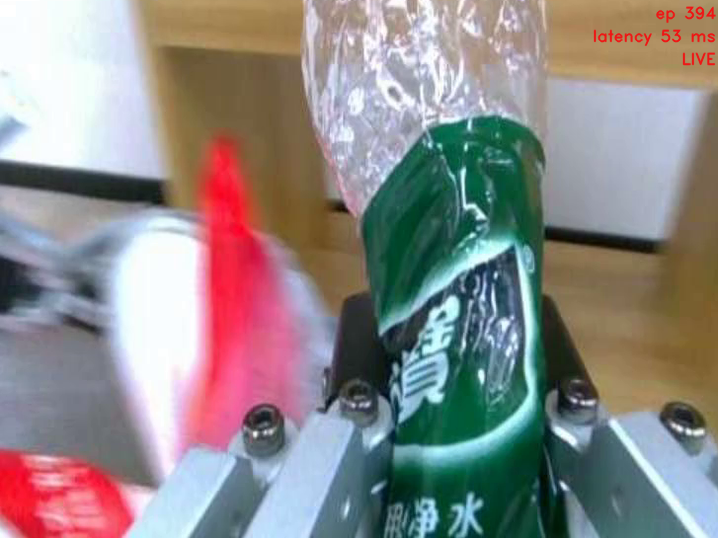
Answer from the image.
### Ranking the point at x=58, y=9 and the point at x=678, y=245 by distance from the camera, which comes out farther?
The point at x=58, y=9.

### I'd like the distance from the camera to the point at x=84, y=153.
Approx. 112.4 centimeters.

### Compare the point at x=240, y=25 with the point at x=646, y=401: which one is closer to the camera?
The point at x=240, y=25.

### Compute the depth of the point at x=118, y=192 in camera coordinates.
Approx. 113.5 centimeters.

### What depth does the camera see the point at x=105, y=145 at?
Approx. 109.9 centimeters.

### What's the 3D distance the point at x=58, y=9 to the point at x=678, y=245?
Approx. 116.2 centimeters.

